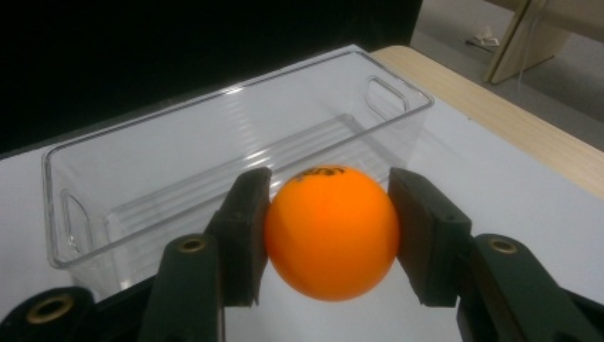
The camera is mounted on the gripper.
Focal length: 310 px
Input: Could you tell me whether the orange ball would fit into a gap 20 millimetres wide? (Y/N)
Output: N.
